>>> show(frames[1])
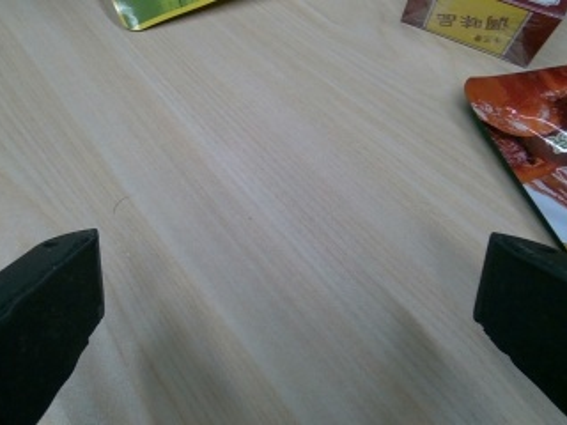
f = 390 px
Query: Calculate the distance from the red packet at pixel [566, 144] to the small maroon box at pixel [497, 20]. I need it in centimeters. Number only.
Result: 6.1
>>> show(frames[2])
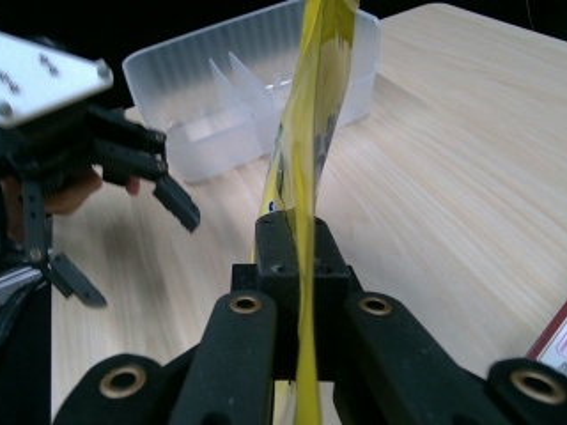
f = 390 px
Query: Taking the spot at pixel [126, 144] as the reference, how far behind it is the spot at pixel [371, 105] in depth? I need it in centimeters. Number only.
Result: 17.5
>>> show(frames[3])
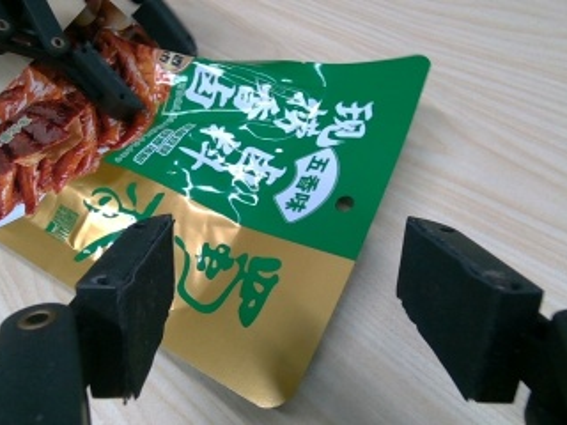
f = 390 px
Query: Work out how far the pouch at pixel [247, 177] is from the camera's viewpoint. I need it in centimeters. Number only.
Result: 17.7
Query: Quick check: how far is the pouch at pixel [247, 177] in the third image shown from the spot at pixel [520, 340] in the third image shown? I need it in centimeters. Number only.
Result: 12.6
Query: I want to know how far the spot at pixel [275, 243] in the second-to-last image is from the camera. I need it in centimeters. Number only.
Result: 9.0
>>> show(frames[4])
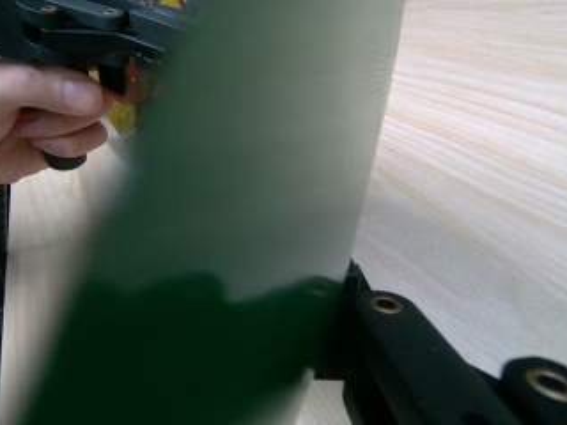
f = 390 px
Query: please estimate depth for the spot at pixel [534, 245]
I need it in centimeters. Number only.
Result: 18.8
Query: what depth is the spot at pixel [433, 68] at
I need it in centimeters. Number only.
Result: 32.9
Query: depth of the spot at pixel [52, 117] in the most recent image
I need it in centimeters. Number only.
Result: 19.4
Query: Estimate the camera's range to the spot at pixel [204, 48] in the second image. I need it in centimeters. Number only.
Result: 42.4
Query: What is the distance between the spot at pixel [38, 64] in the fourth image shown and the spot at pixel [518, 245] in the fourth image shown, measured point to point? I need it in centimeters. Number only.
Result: 23.5
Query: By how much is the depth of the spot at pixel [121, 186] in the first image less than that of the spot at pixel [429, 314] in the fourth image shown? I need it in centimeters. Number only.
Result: 4.5
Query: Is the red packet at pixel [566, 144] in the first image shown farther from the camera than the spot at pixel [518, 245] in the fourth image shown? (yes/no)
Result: no
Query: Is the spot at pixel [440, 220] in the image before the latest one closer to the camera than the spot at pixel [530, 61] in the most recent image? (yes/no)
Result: yes
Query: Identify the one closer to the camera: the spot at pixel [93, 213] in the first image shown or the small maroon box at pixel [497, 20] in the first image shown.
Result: spot at pixel [93, 213] in the first image shown
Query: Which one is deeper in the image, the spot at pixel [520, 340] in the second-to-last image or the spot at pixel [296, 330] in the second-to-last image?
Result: spot at pixel [296, 330] in the second-to-last image
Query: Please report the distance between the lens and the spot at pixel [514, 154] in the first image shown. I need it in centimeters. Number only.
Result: 14.5
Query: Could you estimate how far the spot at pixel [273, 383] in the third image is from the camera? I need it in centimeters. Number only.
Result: 13.0
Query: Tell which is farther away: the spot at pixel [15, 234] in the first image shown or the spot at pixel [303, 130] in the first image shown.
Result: spot at pixel [303, 130] in the first image shown
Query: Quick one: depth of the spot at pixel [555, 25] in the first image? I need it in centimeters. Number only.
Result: 16.0
